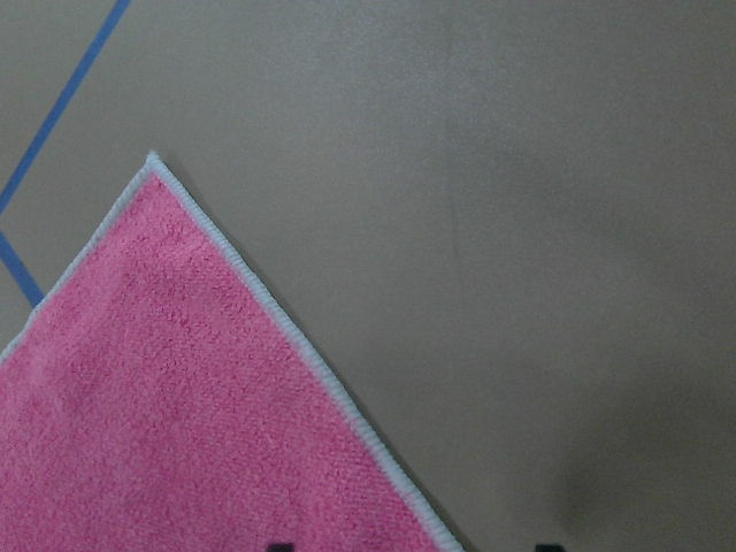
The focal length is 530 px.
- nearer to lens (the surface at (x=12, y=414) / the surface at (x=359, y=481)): surface at (x=359, y=481)
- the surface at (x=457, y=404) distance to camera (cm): 17.9
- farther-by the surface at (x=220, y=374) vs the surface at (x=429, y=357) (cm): 3.2
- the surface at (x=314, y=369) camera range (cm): 20.0
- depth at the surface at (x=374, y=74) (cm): 21.3
